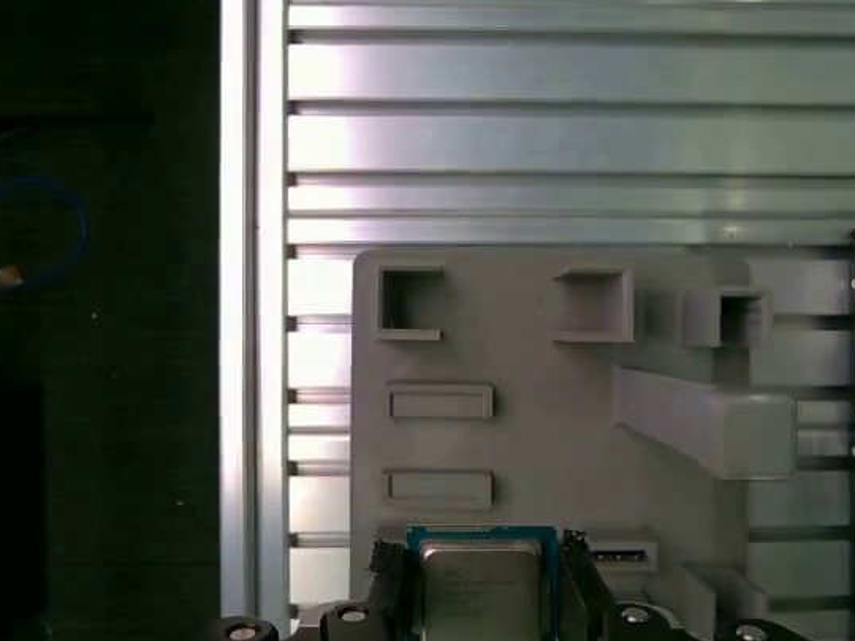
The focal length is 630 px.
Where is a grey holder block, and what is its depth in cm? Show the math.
Pixel: (738, 432)
Edges: (697, 462), (710, 386)
Span in pixels = √((710 − 697)² + (462 − 386)²) = 77 px
Actual span ≈ 2.7 cm
Distance = focal length × actual span ÷ span in pixels = 630 × 2.7 ÷ 77 = 22.1 cm
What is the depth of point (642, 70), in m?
0.349
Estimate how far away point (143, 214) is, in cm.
119.3
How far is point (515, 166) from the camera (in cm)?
34.8
